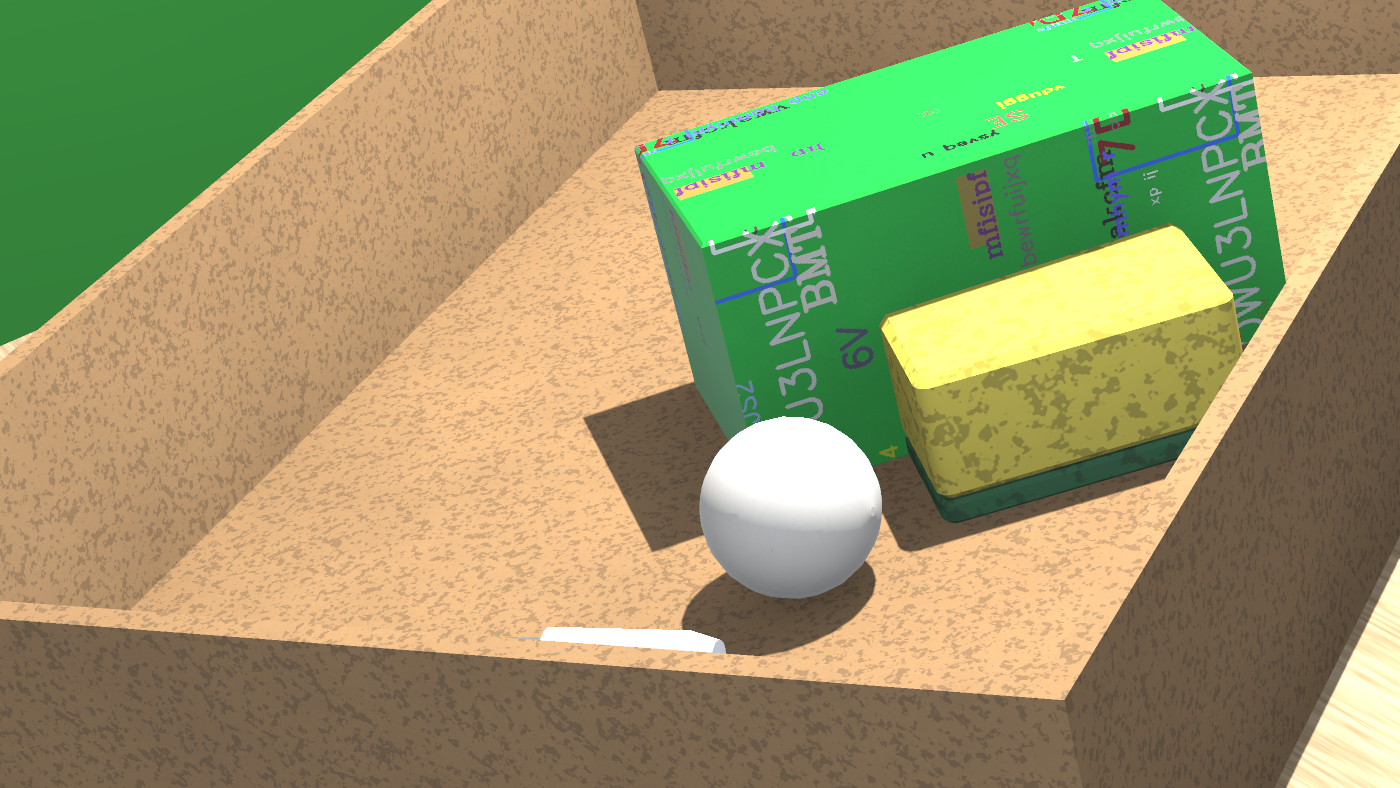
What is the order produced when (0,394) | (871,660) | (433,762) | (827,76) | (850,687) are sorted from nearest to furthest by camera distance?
(850,687)
(433,762)
(871,660)
(0,394)
(827,76)

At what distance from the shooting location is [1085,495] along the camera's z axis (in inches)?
28.52

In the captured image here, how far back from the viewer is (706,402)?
2.632 feet

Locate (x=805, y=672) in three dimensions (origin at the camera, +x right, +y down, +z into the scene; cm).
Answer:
(1.8, 4.7, 55.1)

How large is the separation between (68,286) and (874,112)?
2.077 feet

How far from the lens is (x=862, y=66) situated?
0.96 meters

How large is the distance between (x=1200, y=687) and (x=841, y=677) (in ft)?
0.24

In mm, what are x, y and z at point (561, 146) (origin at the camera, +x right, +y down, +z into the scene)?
(-40, -72, 947)

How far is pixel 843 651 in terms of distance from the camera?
690mm

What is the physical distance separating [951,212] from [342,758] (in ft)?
0.68

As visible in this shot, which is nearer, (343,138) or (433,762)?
(433,762)

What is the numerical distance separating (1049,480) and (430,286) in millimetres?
229

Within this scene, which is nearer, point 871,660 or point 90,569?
point 871,660

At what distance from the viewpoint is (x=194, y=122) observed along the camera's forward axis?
4.363ft

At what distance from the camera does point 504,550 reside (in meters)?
0.76

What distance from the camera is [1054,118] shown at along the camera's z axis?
2.429ft

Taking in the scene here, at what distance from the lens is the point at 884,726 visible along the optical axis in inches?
21.50
